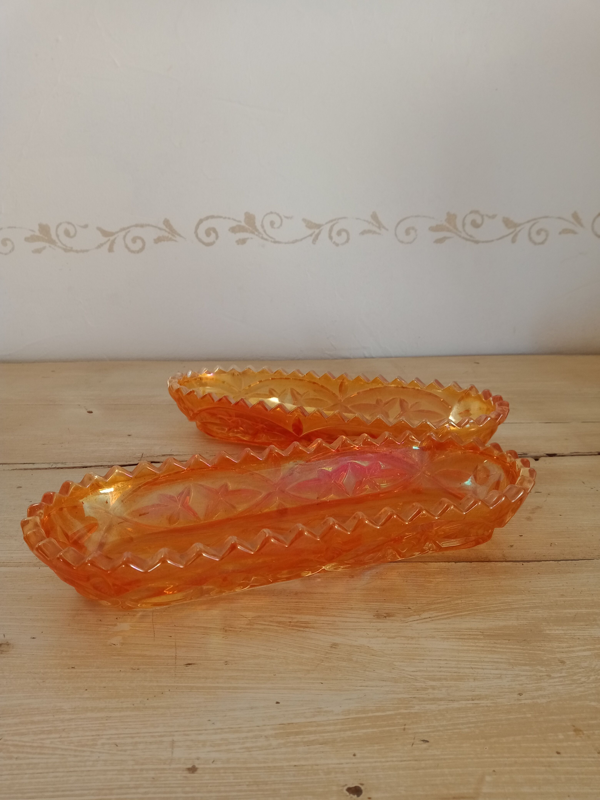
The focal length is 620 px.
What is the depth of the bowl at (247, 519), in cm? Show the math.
Edges: (36, 555), (528, 463)
Actual size ~ 22.9 cm
Size in pixels = sqrt((528 - 36)**2 + (555 - 463)**2) = 501 px
Depth = focal length * actual size / size in pixels = 620 * 22.9 / 501 = 28.3 cm
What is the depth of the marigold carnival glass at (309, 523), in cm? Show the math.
Edges: (32, 552), (532, 471)
Actual size ~ 23.2 cm
Size in pixels = sqrt((532 - 32)**2 + (552 - 471)**2) = 507 px
Depth = focal length * actual size / size in pixels = 620 * 23.2 / 507 = 28.4 cm
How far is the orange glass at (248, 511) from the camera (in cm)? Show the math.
Edges: (35, 556), (528, 462)
Actual size ~ 22.9 cm
Size in pixels = sqrt((528 - 35)**2 + (556 - 462)**2) = 502 px
Depth = focal length * actual size / size in pixels = 620 * 22.9 / 502 = 28.3 cm
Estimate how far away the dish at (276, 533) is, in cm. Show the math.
Edges: (35, 555), (527, 462)
Actual size ~ 22.9 cm
Size in pixels = sqrt((527 - 35)**2 + (555 - 462)**2) = 501 px
Depth = focal length * actual size / size in pixels = 620 * 22.9 / 501 = 28.3 cm
